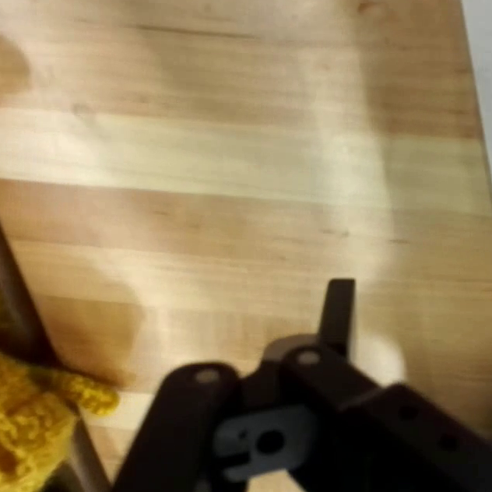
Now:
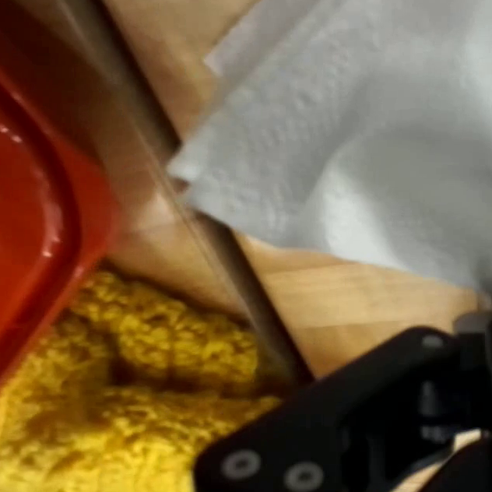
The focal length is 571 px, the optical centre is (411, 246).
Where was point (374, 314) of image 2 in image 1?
[108, 295]
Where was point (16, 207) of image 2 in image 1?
out of view
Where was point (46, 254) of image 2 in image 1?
out of view
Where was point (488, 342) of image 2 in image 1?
on the gripper
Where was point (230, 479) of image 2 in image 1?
on the gripper
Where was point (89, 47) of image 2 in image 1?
out of view
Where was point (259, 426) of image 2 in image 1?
on the gripper
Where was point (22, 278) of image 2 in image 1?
out of view
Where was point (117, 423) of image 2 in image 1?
out of view
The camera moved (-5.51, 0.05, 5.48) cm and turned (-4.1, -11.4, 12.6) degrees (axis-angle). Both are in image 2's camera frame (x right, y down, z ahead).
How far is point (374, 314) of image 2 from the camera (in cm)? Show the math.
Same point in image 1: (108, 295)
Lens distortion: small
With the camera's turn undone = (108, 295) rotated by (4.1, 11.4, -12.6) degrees = (254, 300)
Shift in x = 254 - 374 = -120 px
Pixels from centre = 254 - 411 = -157 px
Depth = (focal length · move right - pixels from centre · move ahead) / shift = (571 · (-5.51) - (-157) · 5.48) / (-120) = (-3146.21 - (-860.36)) / (-120) = -2285.85 / (-120) = 19.0 cm
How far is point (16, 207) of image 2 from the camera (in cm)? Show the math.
Same point in image 1: out of view, so can't triangulate
Depth ≈ 13.3 cm
